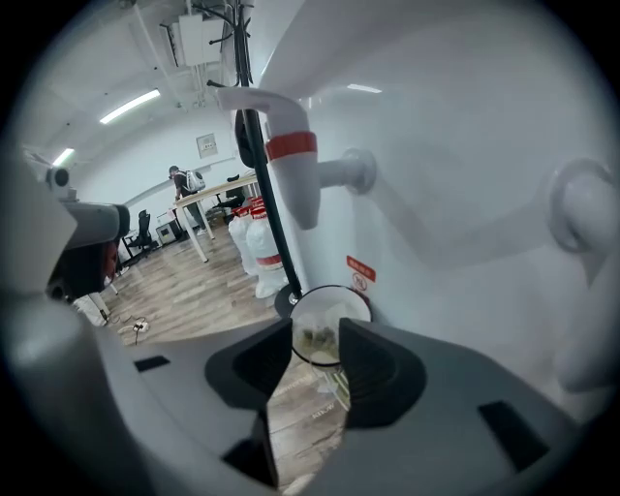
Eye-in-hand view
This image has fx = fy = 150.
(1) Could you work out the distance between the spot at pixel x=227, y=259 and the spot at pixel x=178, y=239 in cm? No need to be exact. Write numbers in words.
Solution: two hundred fifty-eight centimetres
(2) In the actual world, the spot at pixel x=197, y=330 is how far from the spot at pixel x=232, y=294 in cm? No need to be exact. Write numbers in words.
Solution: thirty-six centimetres
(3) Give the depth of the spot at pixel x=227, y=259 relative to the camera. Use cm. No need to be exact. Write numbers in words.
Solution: one hundred fifty centimetres
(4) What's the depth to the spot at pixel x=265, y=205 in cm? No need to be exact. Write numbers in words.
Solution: fifty-six centimetres
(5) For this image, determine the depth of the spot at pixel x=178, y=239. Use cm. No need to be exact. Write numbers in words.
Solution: two hundred seventy-five centimetres
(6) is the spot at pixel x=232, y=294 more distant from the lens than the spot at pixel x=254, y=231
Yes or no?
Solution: yes
